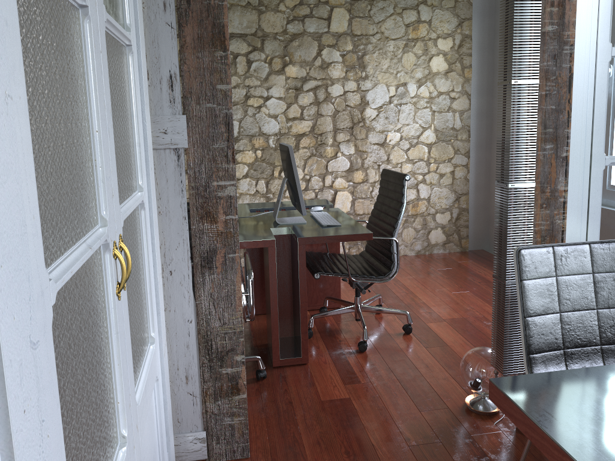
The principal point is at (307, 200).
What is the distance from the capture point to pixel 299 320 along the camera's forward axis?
2986 mm

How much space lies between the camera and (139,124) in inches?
58.5

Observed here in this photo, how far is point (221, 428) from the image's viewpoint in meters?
2.14

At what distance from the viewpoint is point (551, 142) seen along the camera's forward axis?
210cm

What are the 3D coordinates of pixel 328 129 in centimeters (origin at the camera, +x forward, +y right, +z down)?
(495, 20, -67)

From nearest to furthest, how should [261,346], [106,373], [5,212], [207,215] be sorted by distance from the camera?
[5,212] < [106,373] < [207,215] < [261,346]

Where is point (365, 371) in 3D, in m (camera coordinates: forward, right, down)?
(2.89, 0.32, 0.93)

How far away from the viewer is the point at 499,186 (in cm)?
215

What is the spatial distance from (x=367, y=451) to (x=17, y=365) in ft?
6.49

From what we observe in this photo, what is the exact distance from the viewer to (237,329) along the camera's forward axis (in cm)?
209

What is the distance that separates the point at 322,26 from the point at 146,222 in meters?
3.71

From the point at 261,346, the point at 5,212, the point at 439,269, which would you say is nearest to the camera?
the point at 5,212

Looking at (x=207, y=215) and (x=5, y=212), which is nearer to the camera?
(x=5, y=212)

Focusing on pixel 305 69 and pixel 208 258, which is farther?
pixel 305 69

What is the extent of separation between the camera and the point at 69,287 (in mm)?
797

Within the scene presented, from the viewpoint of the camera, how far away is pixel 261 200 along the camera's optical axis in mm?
4935

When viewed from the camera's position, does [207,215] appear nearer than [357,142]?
Yes

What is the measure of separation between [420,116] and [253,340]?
280cm

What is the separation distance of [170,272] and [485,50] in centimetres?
418

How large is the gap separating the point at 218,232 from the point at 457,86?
147 inches

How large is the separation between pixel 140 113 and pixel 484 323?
2.79 metres

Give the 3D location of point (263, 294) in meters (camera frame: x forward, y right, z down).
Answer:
(3.75, -0.31, 0.66)

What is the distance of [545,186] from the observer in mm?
2120
